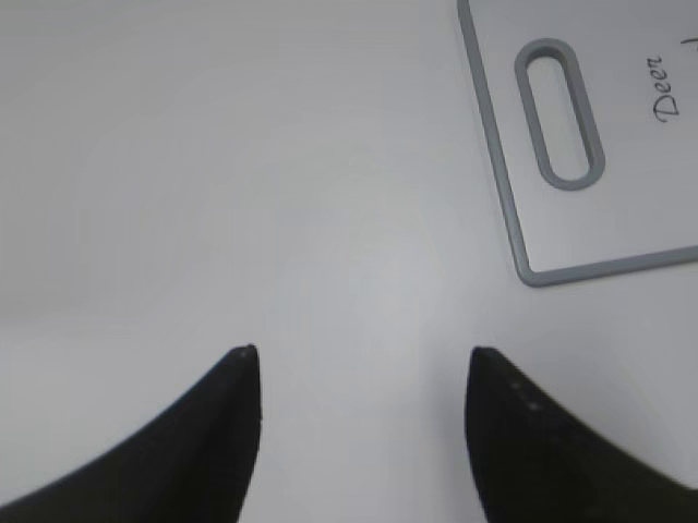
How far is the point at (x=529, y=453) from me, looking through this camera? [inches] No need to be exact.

3 in

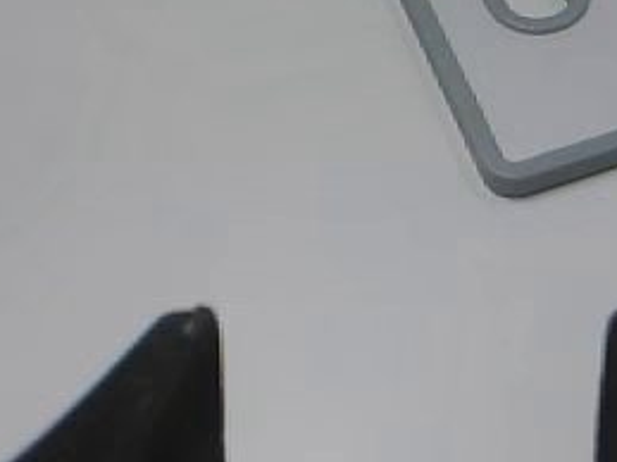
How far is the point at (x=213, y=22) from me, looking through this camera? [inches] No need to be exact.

17 in

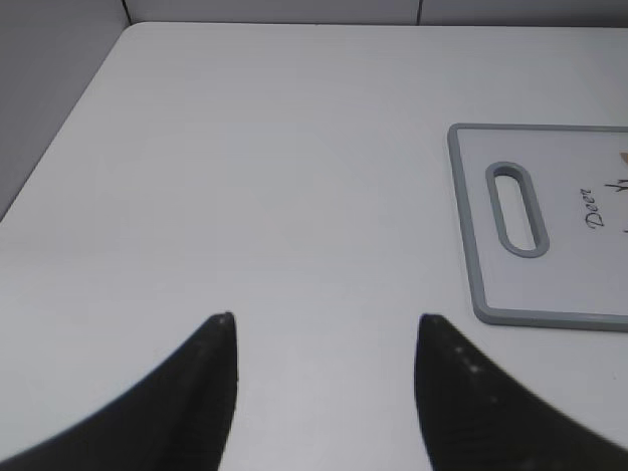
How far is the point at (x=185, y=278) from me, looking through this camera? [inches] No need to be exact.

16 in

